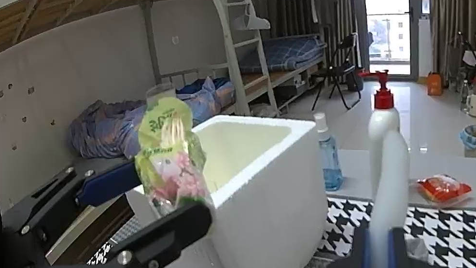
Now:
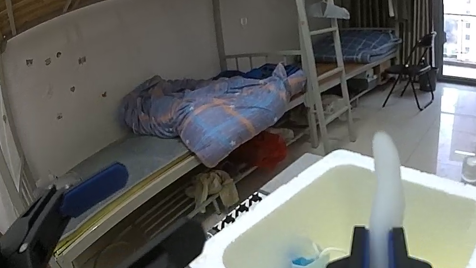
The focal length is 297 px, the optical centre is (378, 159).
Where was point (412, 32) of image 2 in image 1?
[336, 35]
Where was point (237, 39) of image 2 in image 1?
[170, 57]
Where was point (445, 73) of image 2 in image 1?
[372, 72]
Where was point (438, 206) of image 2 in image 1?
[269, 136]
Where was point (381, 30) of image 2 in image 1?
[307, 37]
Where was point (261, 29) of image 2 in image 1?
[193, 46]
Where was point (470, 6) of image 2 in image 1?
[393, 5]
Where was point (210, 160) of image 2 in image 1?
hidden
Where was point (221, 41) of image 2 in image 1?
[156, 61]
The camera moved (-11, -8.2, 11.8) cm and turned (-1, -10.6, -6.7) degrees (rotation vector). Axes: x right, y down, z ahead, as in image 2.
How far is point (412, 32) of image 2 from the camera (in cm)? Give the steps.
Match in image 1: (336, 35)
Lens distortion: too large to triangulate
Depth by eye ≈ 356.3 cm
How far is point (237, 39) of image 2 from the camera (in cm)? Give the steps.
Match in image 1: (170, 57)
Lens distortion: too large to triangulate
Depth by eye ≈ 241.5 cm
